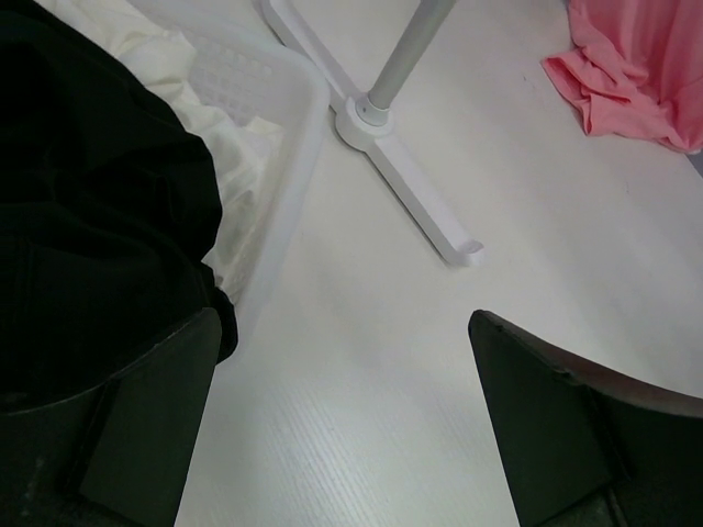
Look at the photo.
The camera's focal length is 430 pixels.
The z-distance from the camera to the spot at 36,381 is 16.8 centimetres.
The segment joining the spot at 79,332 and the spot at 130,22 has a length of 22.2 centimetres.
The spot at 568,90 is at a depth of 60.6 centimetres.
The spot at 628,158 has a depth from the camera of 60.5 centimetres.
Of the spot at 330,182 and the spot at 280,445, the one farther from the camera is the spot at 330,182.
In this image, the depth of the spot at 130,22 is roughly 28.2 centimetres.
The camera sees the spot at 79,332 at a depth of 17.4 centimetres.
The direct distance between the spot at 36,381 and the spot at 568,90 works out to 68.4 centimetres.
